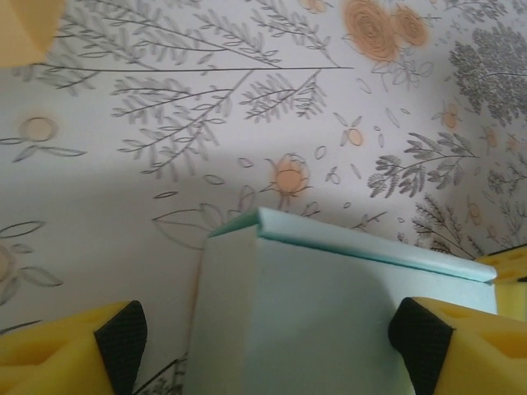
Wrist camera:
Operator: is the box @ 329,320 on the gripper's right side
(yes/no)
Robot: Yes.
